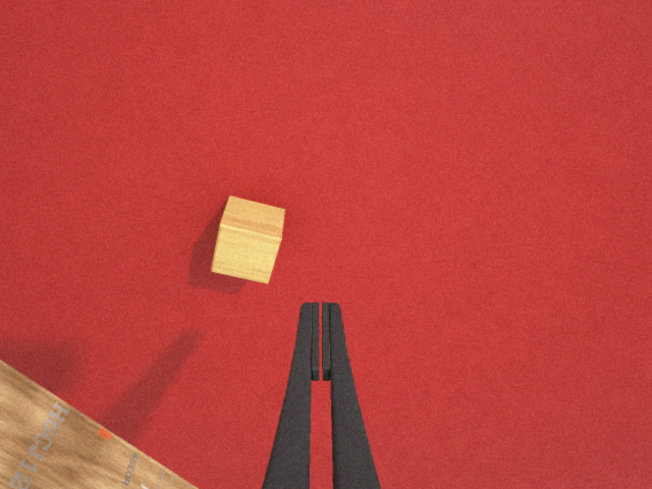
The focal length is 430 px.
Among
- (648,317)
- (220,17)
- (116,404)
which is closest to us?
(220,17)

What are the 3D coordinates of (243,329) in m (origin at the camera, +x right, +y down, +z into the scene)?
(-0.052, 0.054, 0.273)

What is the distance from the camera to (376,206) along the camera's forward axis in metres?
0.223

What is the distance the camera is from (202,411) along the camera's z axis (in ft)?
1.055

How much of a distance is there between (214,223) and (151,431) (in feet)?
0.679

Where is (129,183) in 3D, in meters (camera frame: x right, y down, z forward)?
(-0.097, -0.030, 0.213)

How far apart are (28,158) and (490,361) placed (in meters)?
0.297

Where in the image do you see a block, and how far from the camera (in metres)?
[248, 239], 0.199 metres

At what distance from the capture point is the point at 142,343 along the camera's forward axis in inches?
10.97

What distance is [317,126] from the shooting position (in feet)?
0.649

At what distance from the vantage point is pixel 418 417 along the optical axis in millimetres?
331

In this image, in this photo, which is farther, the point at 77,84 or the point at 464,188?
the point at 464,188

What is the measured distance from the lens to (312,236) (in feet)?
0.764

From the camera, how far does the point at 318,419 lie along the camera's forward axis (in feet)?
1.084

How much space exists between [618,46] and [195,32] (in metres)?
0.177

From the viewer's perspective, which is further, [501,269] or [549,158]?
[501,269]

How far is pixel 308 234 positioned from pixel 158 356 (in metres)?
0.140

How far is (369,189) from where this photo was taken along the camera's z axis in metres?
0.217
